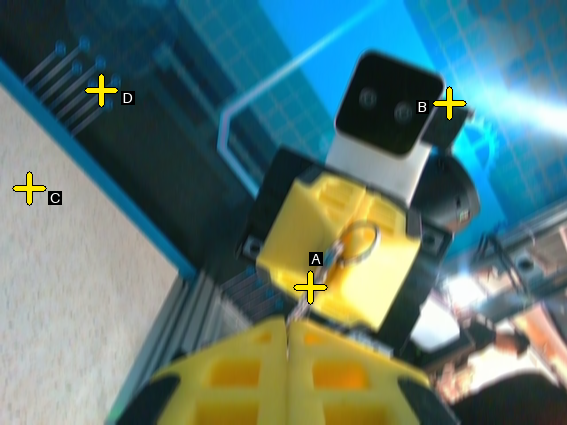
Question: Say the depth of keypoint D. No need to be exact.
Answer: 612 mm

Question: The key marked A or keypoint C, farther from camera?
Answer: Keypoint C

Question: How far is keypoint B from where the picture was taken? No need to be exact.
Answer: 160 mm

